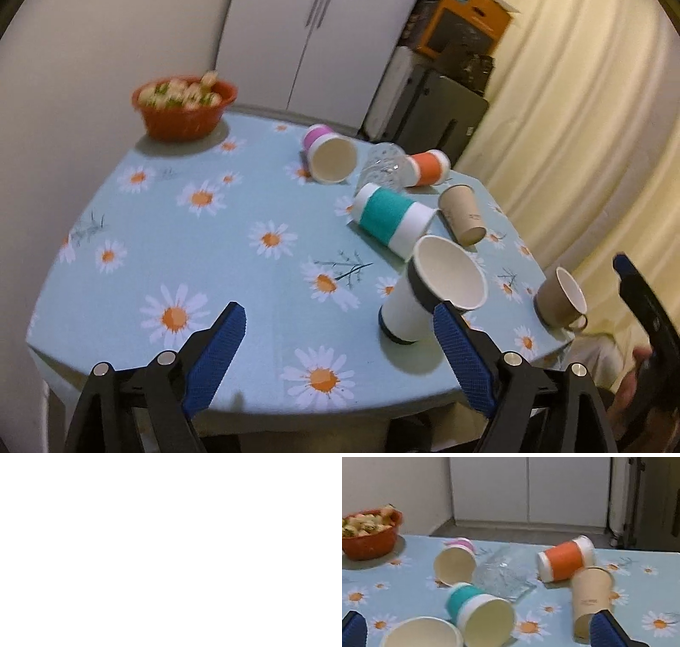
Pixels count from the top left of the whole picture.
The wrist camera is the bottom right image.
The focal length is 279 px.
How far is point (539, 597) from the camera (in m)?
0.445
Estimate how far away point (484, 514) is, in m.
1.866
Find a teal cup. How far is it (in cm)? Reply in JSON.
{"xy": [483, 615], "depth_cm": 32.3}
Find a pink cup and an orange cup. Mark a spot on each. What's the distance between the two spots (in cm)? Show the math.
Pink cup: at (455, 560), depth ~ 47.4 cm
Orange cup: at (566, 559), depth ~ 45.3 cm
Difference across the image ~ 18.8 cm
Depth difference = 47.4 - 45.3 = 2.1 cm
Straight-line distance = sqrt(difference across the image**2 + depth difference**2) = sqrt(18.8**2 + 2.1**2) = 18.9 cm
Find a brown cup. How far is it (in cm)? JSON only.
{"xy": [590, 601], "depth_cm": 33.6}
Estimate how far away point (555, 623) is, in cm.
38.1
